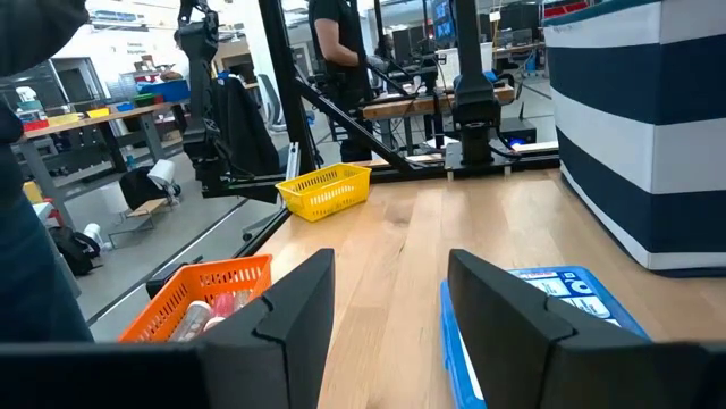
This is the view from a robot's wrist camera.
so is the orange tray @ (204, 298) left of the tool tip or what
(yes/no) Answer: yes
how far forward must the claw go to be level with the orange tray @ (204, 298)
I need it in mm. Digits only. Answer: 269
